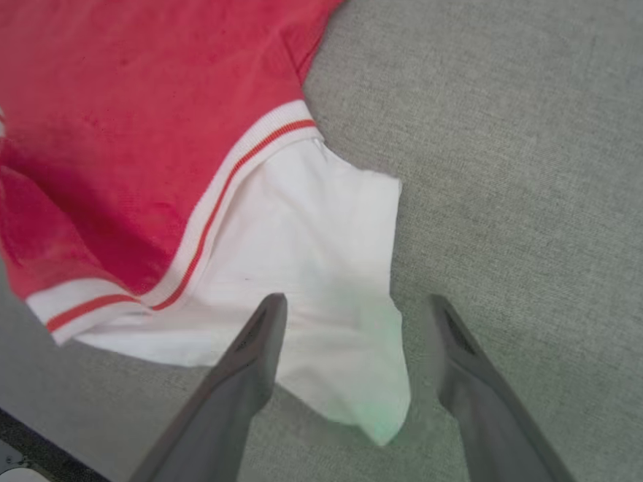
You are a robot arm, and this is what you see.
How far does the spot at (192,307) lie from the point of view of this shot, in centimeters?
15.7 cm
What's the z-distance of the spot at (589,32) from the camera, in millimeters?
163 mm
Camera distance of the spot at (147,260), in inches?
6.6 in
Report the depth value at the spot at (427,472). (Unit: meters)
0.142 m
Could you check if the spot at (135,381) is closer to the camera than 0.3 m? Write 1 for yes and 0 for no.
1
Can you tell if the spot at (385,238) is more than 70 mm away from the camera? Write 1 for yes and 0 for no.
1
